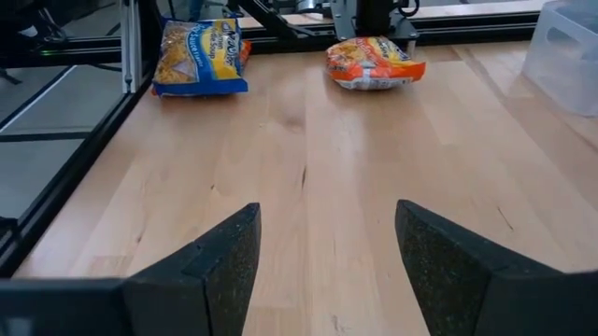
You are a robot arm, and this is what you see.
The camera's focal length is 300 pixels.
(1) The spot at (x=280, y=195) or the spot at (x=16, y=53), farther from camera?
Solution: the spot at (x=16, y=53)
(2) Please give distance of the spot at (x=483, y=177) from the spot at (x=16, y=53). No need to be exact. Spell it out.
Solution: seventy-one centimetres
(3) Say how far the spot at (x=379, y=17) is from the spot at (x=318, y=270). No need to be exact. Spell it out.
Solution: forty-one centimetres
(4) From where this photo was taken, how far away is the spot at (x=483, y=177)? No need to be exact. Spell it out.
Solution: twenty-eight centimetres
